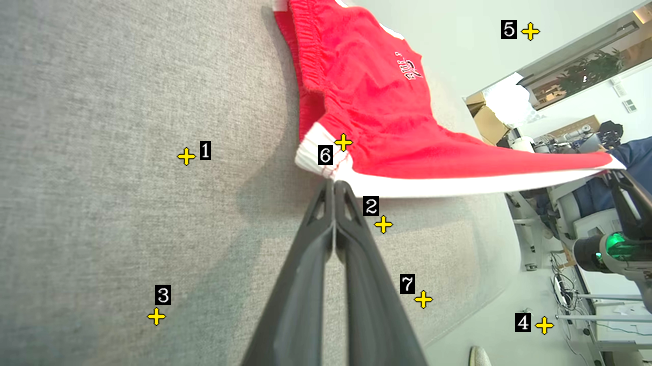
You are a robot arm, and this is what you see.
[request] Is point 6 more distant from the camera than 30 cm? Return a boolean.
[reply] false
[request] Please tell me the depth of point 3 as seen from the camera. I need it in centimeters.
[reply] 9.9 cm
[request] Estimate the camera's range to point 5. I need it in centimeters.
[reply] 75.3 cm
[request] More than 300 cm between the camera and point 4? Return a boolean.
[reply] false
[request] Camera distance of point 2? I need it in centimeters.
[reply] 20.8 cm
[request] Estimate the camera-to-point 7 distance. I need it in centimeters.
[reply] 21.7 cm
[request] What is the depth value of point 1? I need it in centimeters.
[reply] 12.5 cm
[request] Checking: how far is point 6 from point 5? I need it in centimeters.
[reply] 97.6 cm
